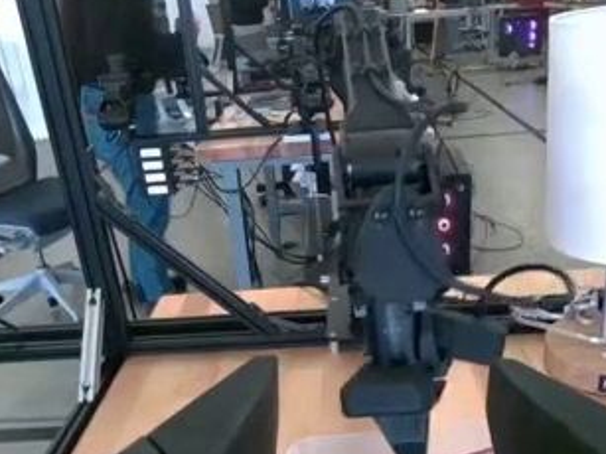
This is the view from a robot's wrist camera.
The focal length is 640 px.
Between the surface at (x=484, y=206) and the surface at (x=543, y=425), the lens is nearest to the surface at (x=543, y=425).
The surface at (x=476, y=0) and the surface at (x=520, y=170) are 1.77 meters apart.
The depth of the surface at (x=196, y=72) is 2.31 meters.
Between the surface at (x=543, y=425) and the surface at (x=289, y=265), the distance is 2.58 meters.
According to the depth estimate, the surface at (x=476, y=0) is 5.25 meters from the camera.
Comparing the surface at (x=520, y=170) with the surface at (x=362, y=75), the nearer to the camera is the surface at (x=362, y=75).
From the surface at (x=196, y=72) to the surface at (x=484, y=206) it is 1.99 meters.
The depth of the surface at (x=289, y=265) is 2.66 meters.
